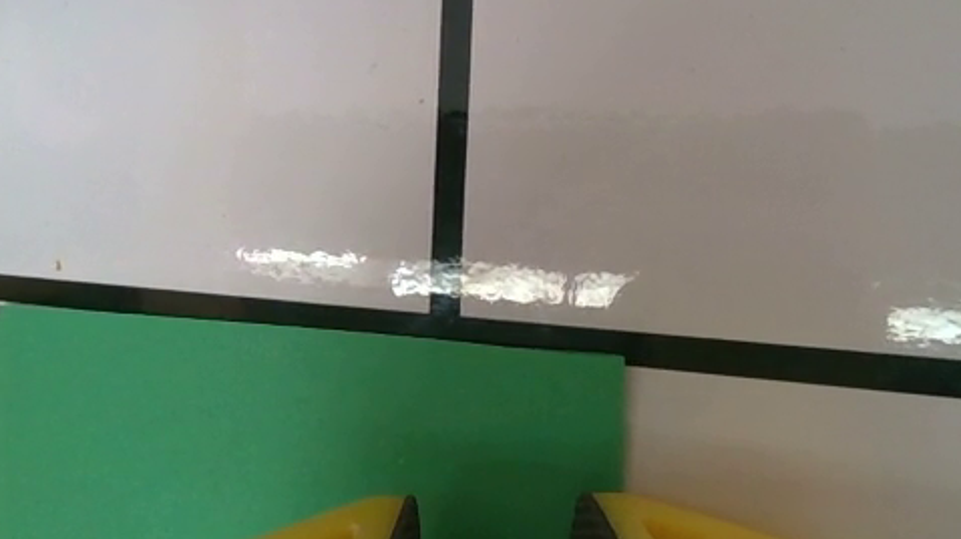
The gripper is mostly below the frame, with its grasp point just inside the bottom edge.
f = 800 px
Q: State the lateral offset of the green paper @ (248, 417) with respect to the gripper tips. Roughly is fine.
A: left 3 centimeters
